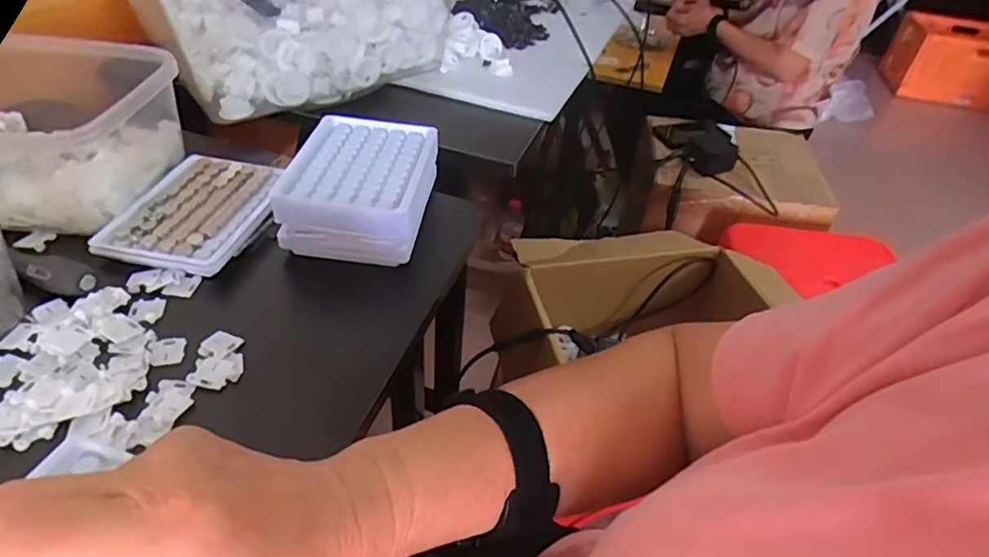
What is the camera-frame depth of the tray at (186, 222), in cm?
45.1
